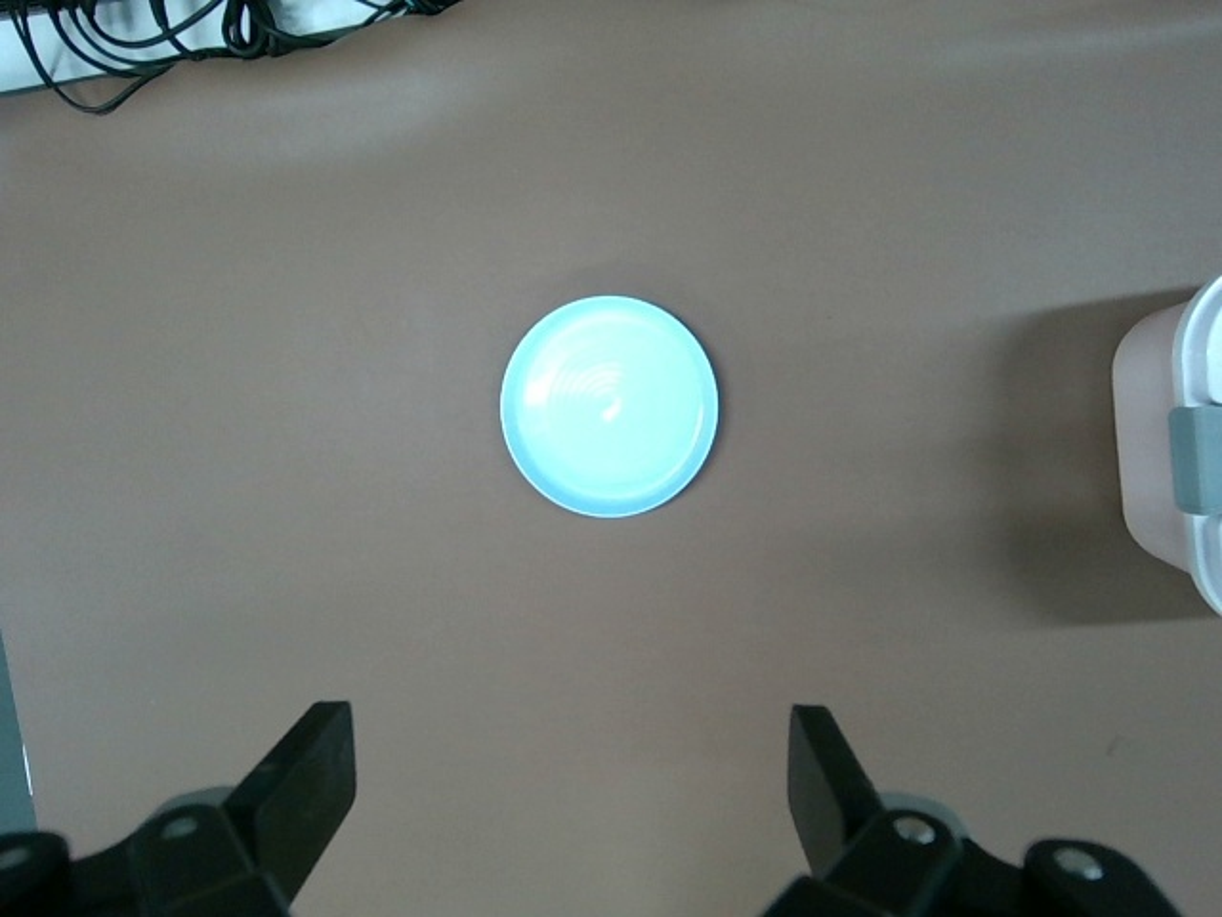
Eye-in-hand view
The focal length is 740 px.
Is the blue plate more than 10 centimetres wide, edge to edge? Yes or no? Answer: Yes.
Depth estimate for the blue plate, please. [cm] A rough figure will do. Write numbers in words. Answer: Sixty-three centimetres.
